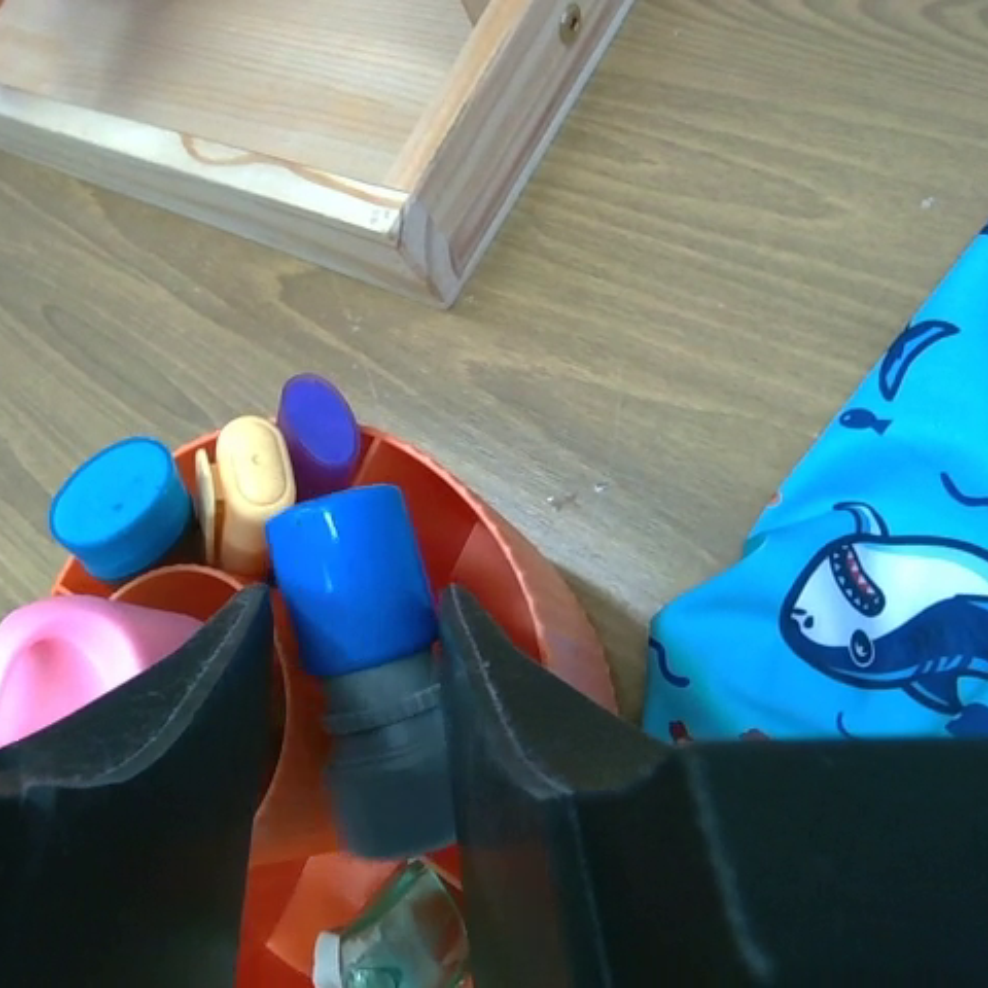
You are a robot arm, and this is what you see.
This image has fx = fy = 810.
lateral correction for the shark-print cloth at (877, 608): right
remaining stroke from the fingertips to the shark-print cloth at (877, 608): 2.8 cm
